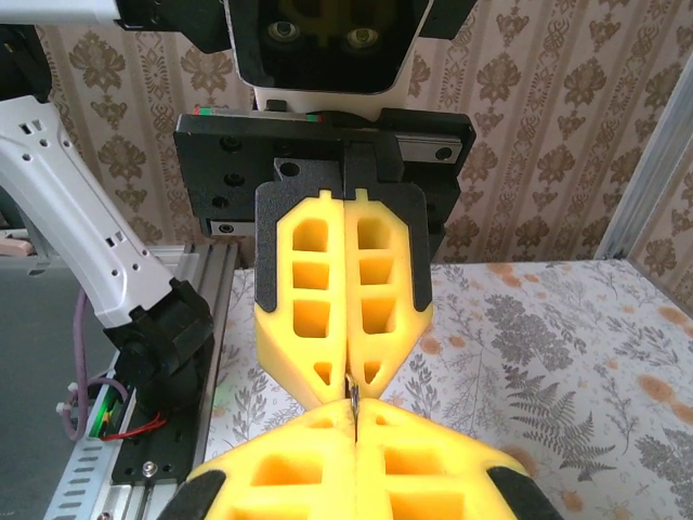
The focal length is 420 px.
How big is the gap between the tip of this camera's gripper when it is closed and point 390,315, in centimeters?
3.8

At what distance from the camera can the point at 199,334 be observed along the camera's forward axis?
41.4cm

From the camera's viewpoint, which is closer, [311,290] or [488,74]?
[311,290]

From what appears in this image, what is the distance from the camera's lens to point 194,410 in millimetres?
458

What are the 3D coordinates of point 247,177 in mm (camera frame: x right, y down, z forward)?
(-35, -28, 144)

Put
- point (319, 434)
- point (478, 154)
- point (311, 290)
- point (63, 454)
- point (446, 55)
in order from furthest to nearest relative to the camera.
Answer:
point (478, 154), point (446, 55), point (63, 454), point (311, 290), point (319, 434)

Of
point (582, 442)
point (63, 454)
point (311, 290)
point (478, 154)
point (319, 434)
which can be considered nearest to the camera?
point (319, 434)

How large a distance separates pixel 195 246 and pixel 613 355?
2.178 feet

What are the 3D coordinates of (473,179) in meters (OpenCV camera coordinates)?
(0.214, -0.138, 0.728)

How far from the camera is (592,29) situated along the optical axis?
60.7cm

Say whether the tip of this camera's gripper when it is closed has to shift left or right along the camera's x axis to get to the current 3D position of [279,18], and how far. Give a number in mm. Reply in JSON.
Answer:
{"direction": "left", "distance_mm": 18}

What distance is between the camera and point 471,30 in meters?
0.590

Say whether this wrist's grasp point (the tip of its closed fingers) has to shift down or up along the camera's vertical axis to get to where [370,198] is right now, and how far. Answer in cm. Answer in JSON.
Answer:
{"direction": "up", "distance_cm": 5.4}

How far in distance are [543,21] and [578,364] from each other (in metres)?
0.480

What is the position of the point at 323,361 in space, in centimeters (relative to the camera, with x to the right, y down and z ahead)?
(-0.7, 2.7, 11.1)

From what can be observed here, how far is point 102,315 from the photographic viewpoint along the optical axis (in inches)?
14.64

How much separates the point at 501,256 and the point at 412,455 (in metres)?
0.816

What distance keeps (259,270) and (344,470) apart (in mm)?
64

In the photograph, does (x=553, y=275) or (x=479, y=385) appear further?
(x=553, y=275)

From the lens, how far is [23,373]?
0.497 meters

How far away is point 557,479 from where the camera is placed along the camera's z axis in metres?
0.428

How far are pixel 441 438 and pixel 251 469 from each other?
0.032m

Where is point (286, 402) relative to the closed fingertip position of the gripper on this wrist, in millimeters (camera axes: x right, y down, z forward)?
(-74, 128, 391)

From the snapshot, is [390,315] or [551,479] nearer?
[390,315]

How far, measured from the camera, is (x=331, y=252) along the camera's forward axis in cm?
12.1

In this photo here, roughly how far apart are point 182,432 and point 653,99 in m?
0.837

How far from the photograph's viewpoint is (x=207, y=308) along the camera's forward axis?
432 mm
